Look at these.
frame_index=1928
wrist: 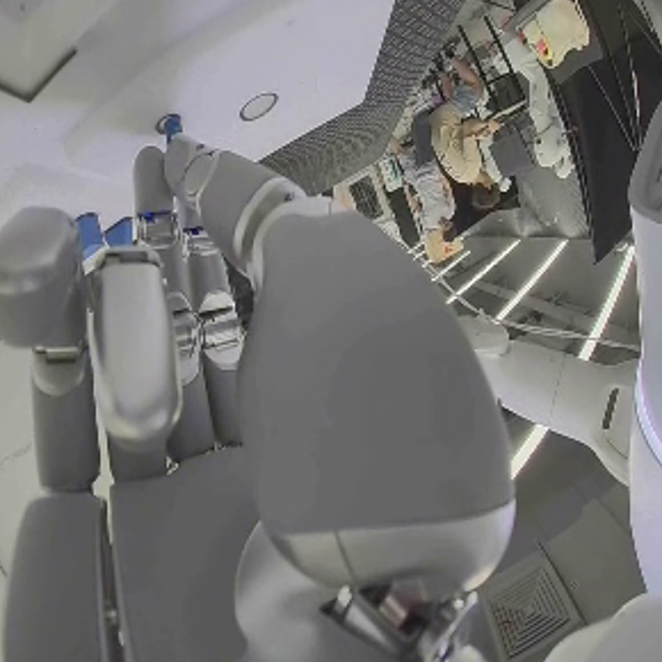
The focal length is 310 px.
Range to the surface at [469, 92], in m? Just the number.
1.75
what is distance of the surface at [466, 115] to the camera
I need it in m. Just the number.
1.84
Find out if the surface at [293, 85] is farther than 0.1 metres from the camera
Yes.
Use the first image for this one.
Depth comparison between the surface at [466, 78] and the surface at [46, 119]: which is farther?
surface at [466, 78]
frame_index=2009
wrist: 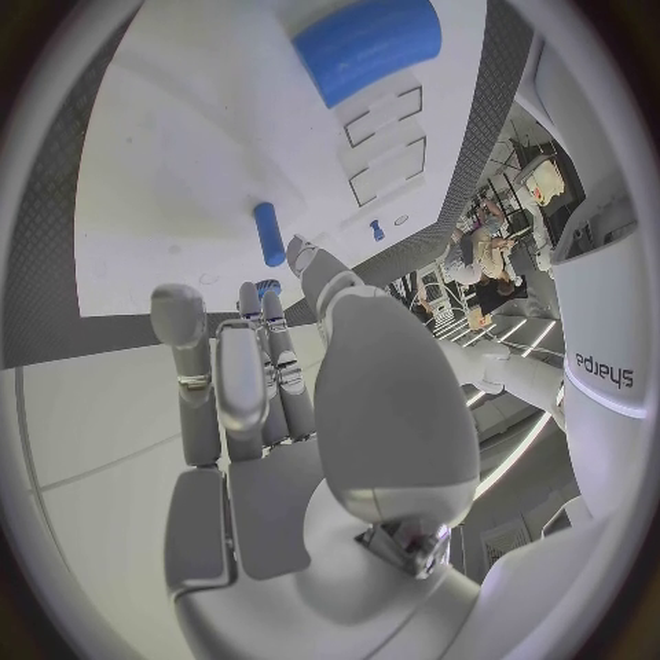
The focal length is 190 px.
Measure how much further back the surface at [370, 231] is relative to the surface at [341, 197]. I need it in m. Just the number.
0.08
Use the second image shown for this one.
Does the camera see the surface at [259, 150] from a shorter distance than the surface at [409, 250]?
Yes.
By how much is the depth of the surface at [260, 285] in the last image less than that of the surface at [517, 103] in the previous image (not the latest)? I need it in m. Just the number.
1.52
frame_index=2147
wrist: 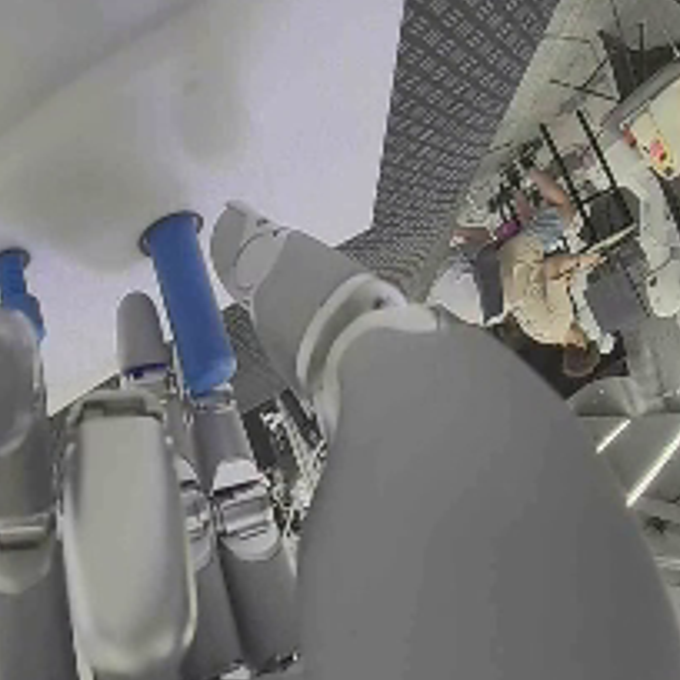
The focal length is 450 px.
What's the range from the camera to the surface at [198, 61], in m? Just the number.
0.09
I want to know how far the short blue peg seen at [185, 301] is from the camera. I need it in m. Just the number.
0.12
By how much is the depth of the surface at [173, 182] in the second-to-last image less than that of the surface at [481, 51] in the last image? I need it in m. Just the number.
0.07
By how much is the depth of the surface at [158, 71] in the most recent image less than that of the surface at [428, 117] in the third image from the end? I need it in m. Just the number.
1.71
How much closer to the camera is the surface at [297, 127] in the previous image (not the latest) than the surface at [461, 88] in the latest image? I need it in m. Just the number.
0.08
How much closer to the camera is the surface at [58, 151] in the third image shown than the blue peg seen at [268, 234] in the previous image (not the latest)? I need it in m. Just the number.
0.04
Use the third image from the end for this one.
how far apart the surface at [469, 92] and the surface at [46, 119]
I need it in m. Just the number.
2.34
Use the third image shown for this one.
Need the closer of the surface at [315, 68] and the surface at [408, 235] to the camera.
surface at [315, 68]
